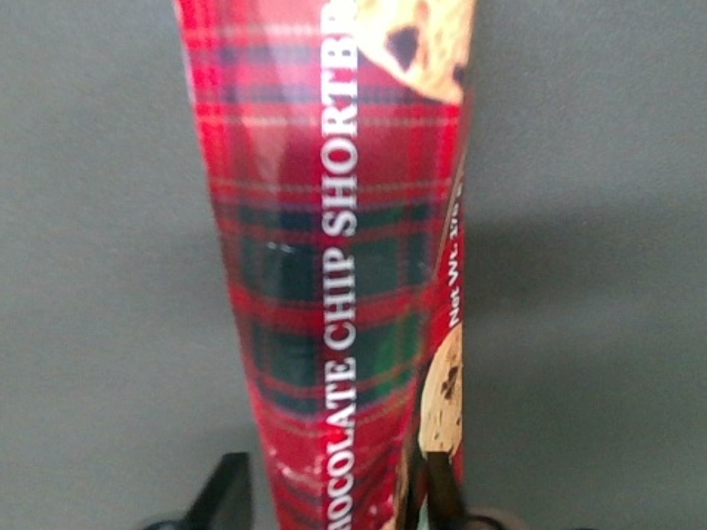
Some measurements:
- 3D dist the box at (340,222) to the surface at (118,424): 12.8 cm
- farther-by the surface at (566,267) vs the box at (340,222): 6.4 cm
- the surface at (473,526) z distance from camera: 11.0 cm
